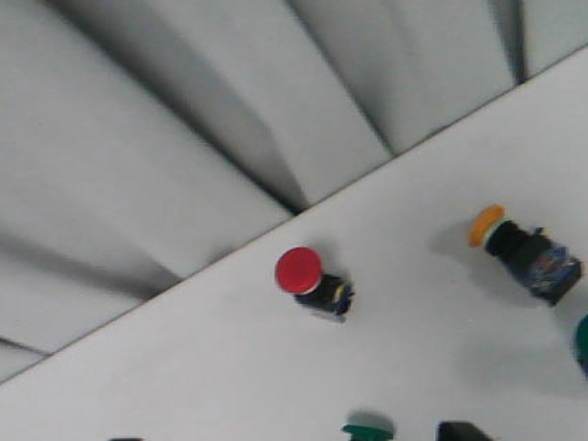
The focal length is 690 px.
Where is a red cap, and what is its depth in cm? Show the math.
Position in the image: (298, 269)
Endpoints: (298, 248), (298, 293)
Span in the image = 293 - 248 = 45 px
Real span ~ 3.5 cm
Distance from the camera = focal length * real span / span in the image = 690 * 3.5 / 45 = 53.7 cm
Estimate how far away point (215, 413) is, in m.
0.596
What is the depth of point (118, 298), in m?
0.654
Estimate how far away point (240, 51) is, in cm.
43.2
